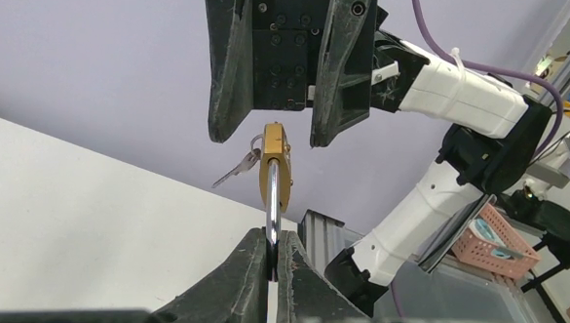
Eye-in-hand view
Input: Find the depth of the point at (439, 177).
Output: 0.551 meters
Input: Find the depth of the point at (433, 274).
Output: 0.943 meters
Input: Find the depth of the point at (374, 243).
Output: 0.595 meters
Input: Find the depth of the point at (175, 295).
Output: 0.628 meters
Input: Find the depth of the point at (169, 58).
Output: 0.798 meters
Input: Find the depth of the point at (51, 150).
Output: 0.795 meters
